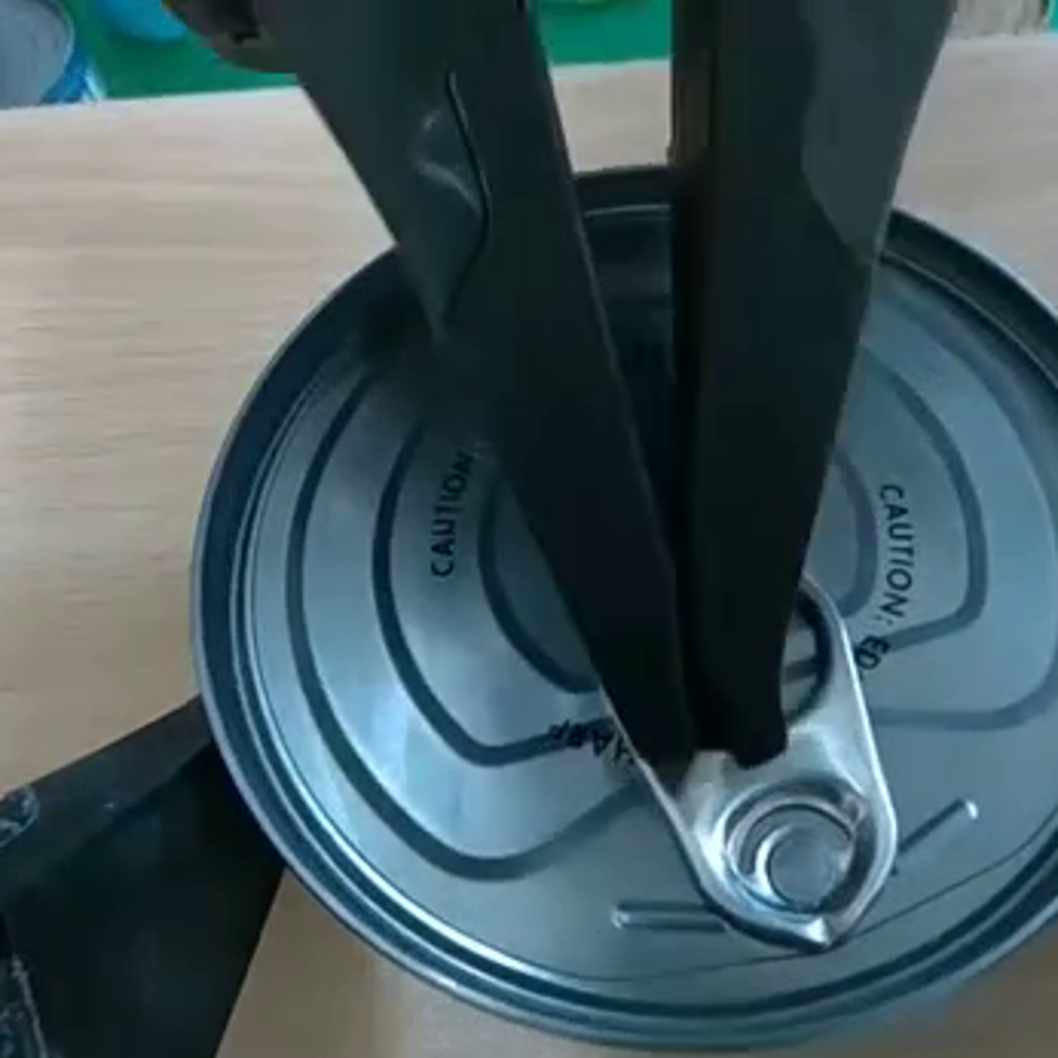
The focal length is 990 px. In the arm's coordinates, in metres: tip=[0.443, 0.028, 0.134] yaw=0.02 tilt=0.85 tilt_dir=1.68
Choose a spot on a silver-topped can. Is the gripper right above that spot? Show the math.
Silver-topped can: at (512, 668)
Where the gripper would land: (696, 722)
Offset right in the picture: about -0.016 m
Offset up in the picture: about -0.002 m
Picture right, in the arm's axes = (cos(yaw), sin(yaw)) = (cos(0.02), sin(0.02)) = (1.000, 0.020)
Picture up, in the arm's axes = (-sin(yaw), cos(yaw)) = (-0.020, 1.000)
Move = offset right * picture right + offset up * picture up = -0.016 * (1.000, 0.020) + (-0.002) * (-0.020, 1.000) = (-0.016, -0.002) m
Target = tip + move = (0.443, 0.028) + (-0.016, -0.002) = (0.427, 0.026) m
Length of the move = sqrt((-0.016)^2 + (-0.002)^2) = 0.016 m
Lined up (within 0.02 m)? 0.016 < 0.02, so yes
